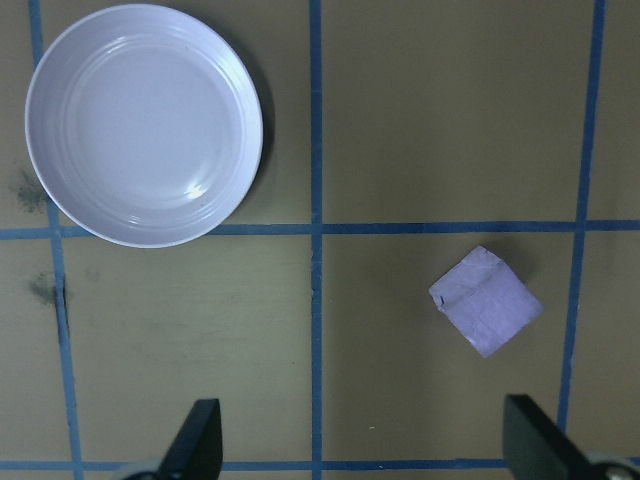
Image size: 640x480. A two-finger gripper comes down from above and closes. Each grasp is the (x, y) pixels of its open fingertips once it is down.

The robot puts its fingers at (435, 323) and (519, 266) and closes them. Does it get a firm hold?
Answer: Yes

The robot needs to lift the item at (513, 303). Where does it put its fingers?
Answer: [[443, 330], [518, 265]]

